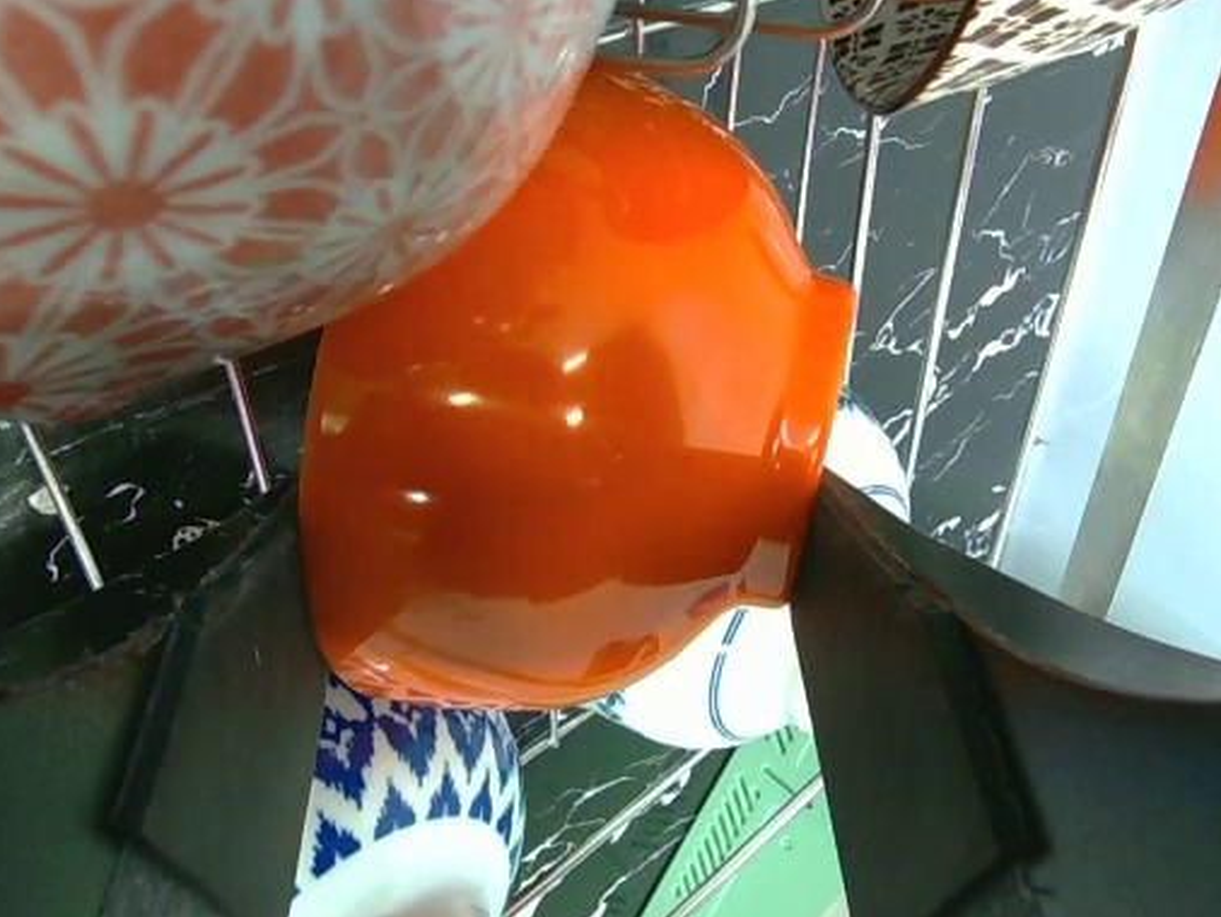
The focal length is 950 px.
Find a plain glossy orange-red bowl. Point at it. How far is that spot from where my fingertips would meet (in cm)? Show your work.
Where the fingertips would meet: pixel (565, 476), depth: about 14.9 cm
Plain glossy orange-red bowl: pixel (563, 440), depth: about 11.0 cm
Ahead = object depth - fingertip depth = 11.0 - 14.9 = -3.9 cm
Right of the fingertips: about 0.0 cm
Down from the fingertips: about -0.9 cm
Straight-line distance = sqrt(ahead^2 + right^2 + down^2) = sqrt((-3.9)^2 + 0.0^2 + (-0.9)^2) = 4.0 cm
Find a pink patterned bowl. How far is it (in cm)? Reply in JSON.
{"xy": [334, 47], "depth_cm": 4.8}
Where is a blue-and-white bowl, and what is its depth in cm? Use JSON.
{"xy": [413, 824], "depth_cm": 16.3}
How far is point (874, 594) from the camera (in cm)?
10.0
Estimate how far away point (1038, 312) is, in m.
0.451
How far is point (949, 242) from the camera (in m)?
0.351
